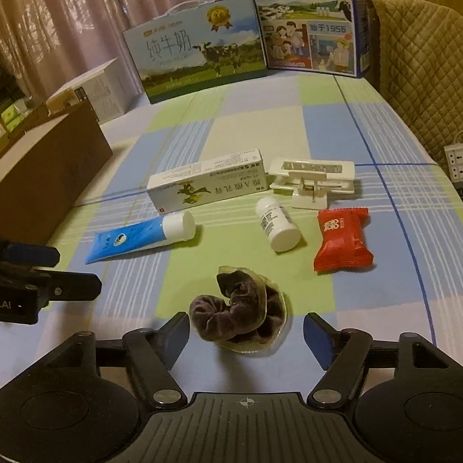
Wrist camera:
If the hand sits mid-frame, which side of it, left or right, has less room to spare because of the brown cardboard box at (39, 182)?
left

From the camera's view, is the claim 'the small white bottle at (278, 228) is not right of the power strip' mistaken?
no

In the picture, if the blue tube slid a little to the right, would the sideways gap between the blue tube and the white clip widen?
no

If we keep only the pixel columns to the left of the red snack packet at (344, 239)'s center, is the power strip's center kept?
no

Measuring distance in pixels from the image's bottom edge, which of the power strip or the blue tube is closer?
the blue tube

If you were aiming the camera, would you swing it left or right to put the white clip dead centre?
right

